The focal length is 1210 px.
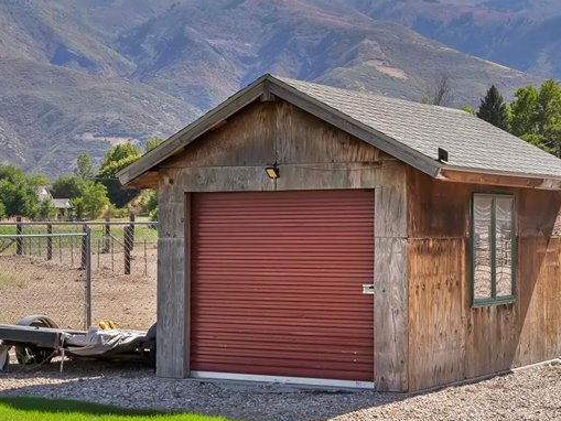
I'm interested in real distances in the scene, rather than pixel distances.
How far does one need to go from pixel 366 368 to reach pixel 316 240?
167 cm

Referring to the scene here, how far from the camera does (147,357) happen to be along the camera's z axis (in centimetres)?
1693

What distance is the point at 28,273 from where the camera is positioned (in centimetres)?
3761

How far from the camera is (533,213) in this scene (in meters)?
16.6

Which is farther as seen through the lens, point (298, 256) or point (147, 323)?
point (147, 323)

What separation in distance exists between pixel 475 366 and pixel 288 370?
2379 millimetres

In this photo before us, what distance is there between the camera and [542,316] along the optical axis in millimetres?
16857

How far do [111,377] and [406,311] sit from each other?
14.2 ft

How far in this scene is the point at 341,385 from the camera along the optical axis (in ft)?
47.7

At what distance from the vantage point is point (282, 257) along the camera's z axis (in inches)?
595

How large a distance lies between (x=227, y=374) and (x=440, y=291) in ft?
9.70

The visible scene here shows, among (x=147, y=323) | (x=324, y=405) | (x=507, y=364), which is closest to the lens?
(x=324, y=405)

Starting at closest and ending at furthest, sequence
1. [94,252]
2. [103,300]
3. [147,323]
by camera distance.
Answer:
[147,323], [103,300], [94,252]

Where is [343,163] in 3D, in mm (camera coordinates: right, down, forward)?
(755, -562, 14518)

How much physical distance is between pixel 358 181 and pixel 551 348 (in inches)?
181

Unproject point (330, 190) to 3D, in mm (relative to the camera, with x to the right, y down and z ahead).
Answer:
(606, -248, 14752)

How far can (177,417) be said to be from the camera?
12.1 meters

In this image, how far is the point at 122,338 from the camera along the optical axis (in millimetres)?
16514

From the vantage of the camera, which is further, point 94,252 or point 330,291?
point 94,252

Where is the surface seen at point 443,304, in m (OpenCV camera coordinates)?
(1.97, 1.14, 14.60)

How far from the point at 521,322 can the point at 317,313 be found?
125 inches

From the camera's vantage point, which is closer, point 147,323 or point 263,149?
point 263,149

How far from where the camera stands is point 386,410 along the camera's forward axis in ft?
42.3
